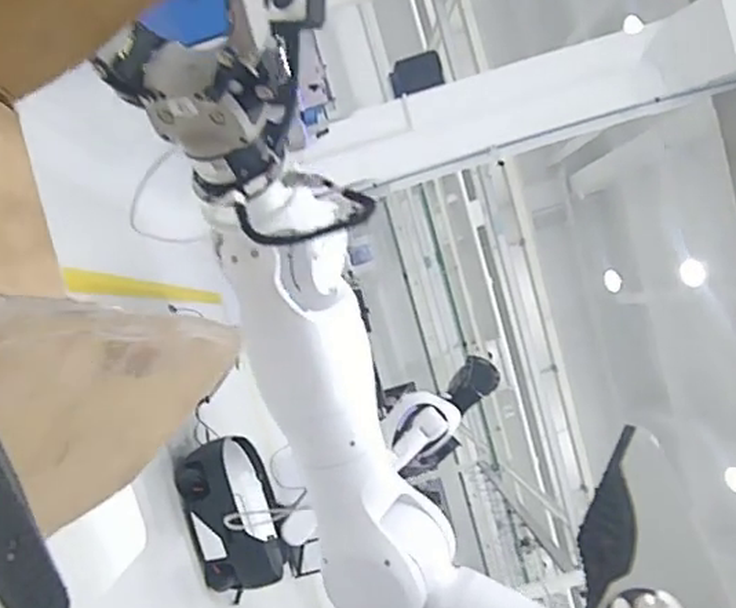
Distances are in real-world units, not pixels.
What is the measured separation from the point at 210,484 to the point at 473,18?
16.577 ft

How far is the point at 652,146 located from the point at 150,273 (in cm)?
460.6

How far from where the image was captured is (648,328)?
21.204 ft

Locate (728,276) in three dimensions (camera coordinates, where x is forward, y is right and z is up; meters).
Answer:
(5.645, 2.890, 0.207)

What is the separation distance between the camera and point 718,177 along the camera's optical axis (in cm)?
562.6

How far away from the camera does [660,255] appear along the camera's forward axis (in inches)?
245.11

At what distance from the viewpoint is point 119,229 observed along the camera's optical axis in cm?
317.8

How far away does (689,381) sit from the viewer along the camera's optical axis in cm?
610.6

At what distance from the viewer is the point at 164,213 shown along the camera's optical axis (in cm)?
392.9

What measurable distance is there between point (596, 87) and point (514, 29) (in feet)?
4.84

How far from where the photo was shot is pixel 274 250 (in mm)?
487

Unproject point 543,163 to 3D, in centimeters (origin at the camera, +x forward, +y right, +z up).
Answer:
(695.8, 171.5, 136.2)

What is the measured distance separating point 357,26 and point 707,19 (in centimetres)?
289.7

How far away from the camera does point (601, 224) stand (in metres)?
6.72

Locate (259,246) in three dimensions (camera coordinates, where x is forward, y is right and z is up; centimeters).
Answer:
(47.4, -7.6, 4.1)

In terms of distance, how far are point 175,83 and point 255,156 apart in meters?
0.07

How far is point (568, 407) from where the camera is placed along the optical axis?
21.783 ft
